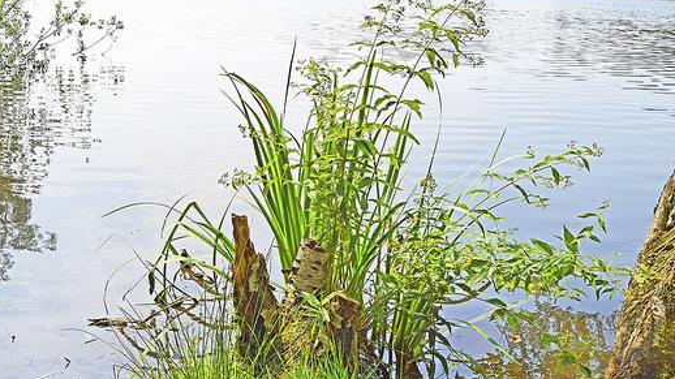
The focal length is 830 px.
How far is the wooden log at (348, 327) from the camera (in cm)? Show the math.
Edges: (346, 296), (346, 365)
True size ≈ 27.2 cm
Apparent size = 365 - 296 = 69 px
Depth = focal length × true size / apparent size = 830 × 27.2 / 69 = 327.2 cm
